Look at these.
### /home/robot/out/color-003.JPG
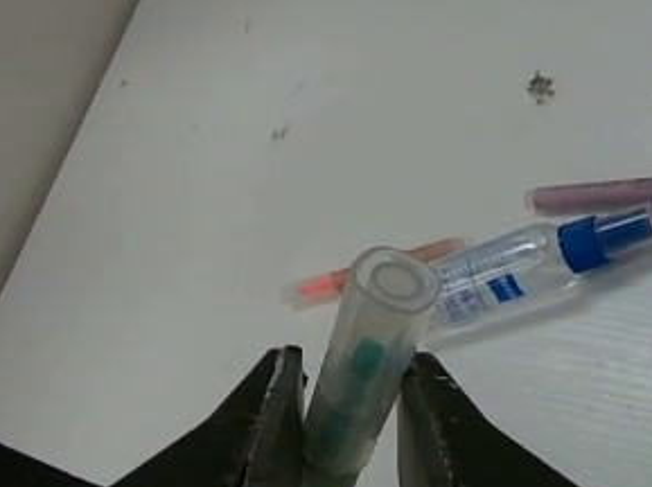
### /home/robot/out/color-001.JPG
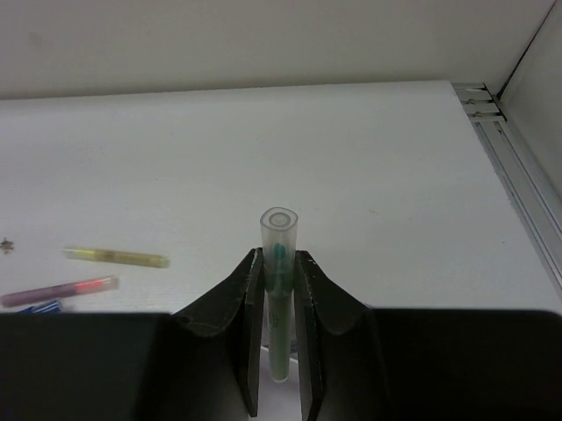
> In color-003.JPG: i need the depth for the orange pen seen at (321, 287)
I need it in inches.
Looks like 19.8 inches.
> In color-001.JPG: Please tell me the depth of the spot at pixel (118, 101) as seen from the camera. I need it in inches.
It's roughly 20.8 inches from the lens.
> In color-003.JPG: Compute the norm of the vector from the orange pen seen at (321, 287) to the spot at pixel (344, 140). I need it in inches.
I get 4.0 inches.
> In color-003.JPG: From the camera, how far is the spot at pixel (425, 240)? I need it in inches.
Somewhere near 18.6 inches.
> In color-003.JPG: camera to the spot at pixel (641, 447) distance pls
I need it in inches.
Around 13.6 inches.
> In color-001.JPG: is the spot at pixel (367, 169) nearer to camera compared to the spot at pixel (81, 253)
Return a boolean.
False
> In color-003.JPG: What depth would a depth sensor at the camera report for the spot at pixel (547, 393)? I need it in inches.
Somewhere near 15.1 inches.
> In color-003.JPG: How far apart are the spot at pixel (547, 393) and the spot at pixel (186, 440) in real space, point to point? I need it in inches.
Somewhere around 12.0 inches.
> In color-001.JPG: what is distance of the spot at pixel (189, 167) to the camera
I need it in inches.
Looks like 18.0 inches.
